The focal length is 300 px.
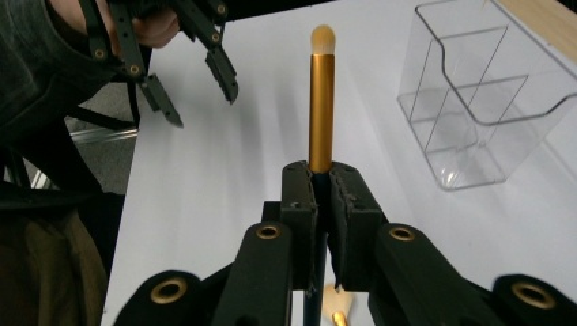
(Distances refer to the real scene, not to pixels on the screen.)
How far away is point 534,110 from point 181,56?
0.42 meters

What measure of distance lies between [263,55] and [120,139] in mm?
1073

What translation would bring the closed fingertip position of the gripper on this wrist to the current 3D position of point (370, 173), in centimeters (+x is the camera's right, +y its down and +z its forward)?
(6.9, 0.3, 16.8)

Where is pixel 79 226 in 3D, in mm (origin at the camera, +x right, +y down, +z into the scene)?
(-269, 81, 378)

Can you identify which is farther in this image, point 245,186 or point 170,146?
point 170,146

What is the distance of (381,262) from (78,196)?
1.591 ft

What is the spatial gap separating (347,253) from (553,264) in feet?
0.79

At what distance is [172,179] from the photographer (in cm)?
30.7

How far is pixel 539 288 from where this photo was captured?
0.05m

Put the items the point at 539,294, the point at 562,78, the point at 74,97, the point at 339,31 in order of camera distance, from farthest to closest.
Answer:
the point at 339,31 → the point at 74,97 → the point at 562,78 → the point at 539,294

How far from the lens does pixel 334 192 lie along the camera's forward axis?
0.08 meters

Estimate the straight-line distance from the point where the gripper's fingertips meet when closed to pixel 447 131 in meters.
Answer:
0.17

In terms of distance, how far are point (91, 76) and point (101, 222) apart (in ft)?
0.65

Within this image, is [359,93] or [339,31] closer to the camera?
[359,93]

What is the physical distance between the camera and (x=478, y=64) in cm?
25.7

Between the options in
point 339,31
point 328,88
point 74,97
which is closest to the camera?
point 328,88

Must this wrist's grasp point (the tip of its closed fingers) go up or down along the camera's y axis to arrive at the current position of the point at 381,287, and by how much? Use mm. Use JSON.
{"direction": "down", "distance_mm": 21}

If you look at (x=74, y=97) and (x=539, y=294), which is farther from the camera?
(x=74, y=97)

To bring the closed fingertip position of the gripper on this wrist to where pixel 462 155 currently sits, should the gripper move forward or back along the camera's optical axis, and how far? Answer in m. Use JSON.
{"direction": "forward", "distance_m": 0.107}

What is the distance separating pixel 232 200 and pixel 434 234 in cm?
18.0

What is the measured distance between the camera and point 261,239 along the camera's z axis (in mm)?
61

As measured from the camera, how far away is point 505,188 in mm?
254

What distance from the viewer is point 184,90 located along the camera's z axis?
0.39 metres

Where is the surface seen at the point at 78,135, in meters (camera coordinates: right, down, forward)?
(-0.916, -0.123, 1.280)

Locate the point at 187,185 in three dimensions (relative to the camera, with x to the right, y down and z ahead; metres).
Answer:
(-0.103, 0.023, 0.301)

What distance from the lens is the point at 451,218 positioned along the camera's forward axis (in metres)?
0.24

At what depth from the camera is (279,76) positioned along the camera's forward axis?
381 millimetres
